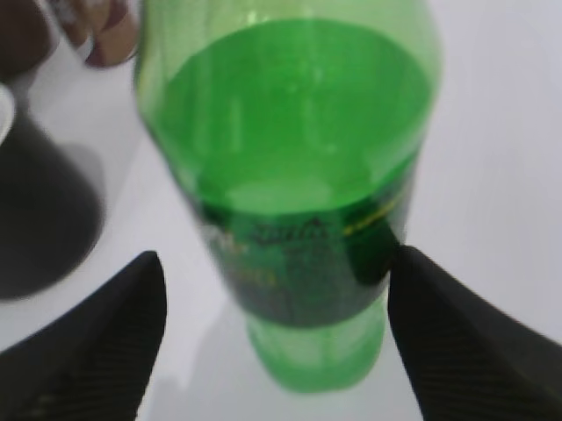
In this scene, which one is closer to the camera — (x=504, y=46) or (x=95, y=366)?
(x=95, y=366)

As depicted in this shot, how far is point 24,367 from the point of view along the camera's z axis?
6.8 cm

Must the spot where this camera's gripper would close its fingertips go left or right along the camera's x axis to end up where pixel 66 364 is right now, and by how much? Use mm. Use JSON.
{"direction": "left", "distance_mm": 34}

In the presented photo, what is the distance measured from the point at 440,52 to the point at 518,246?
0.514 ft

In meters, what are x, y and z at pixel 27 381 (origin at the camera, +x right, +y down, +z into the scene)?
(-0.038, 0.028, 0.064)

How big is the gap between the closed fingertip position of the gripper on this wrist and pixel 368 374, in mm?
99

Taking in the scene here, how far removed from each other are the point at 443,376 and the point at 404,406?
0.369 feet

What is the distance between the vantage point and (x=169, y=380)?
0.20m

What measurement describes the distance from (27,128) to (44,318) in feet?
0.32

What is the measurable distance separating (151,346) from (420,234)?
163mm

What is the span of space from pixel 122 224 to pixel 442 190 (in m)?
0.19

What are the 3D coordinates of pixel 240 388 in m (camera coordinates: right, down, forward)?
(-0.019, 0.088, 0.196)

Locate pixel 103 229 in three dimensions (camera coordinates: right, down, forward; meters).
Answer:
(-0.106, 0.021, 0.255)

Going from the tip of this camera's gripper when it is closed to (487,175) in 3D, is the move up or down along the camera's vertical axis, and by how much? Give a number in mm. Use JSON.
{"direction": "up", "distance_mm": 36}

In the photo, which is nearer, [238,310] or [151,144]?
[238,310]

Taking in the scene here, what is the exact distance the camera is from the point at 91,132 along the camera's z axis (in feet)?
1.00

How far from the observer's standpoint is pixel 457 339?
0.265ft

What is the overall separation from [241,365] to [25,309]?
0.398 feet

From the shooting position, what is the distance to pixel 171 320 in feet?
0.71

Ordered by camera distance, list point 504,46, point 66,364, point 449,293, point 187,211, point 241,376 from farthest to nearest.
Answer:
point 504,46 > point 187,211 > point 241,376 > point 449,293 > point 66,364

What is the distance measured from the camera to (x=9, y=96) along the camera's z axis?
20.9cm

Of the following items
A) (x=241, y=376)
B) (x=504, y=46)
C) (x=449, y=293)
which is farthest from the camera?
(x=504, y=46)

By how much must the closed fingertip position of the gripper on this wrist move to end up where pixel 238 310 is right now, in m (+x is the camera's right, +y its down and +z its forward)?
(-0.021, 0.033, 0.096)

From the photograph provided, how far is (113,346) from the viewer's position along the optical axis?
3.48 inches

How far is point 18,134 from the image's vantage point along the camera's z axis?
19.9 cm

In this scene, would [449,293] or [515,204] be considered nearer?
[449,293]

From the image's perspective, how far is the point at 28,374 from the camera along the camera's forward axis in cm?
6.6
